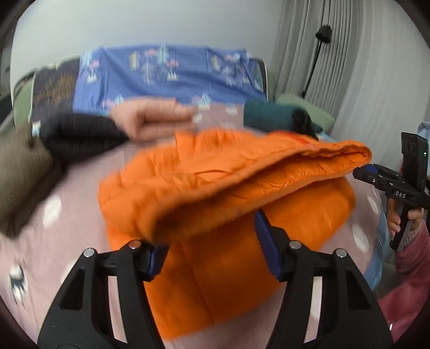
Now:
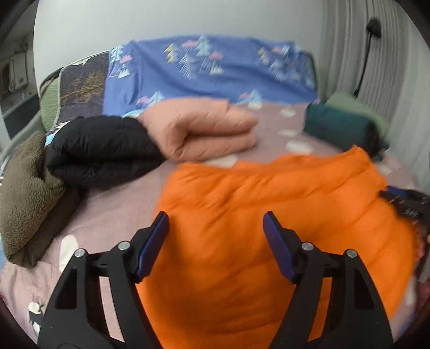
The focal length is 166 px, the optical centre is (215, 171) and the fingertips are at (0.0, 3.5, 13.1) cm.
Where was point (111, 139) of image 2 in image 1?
[91, 122]
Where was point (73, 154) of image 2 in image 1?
[63, 131]
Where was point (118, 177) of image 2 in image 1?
[94, 150]
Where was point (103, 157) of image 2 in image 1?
[84, 134]
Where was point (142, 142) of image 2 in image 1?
[111, 126]
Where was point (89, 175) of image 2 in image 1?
[74, 147]
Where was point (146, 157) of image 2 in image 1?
[114, 137]
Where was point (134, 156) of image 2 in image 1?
[105, 136]
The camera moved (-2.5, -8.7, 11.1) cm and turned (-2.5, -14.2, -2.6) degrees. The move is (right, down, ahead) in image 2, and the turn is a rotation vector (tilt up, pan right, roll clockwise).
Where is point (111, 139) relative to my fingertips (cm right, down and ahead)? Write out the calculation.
Same point in image 1: (91, 122)
Lens distortion: too large to triangulate
Estimated depth ≈ 25.8 cm
Right of the camera ≈ -19.0 cm
Down from the camera ≈ -5.9 cm
From the fingertips = (right, down, depth) - fingertips = (-19.0, -5.9, 25.8) - (0.0, 3.5, 13.1) = (-19.0, -9.4, 12.7) cm
Between the fingers? no
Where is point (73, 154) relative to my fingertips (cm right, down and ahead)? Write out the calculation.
Same point in image 1: (63, 131)
Lens distortion: too large to triangulate
Estimated depth ≈ 20.9 cm
Right of the camera ≈ -24.6 cm
Down from the camera ≈ -2.9 cm
From the fingertips = (right, down, depth) - fingertips = (-24.6, -2.9, 20.9) - (0.0, 3.5, 13.1) = (-24.6, -6.4, 7.8) cm
Between the fingers? no
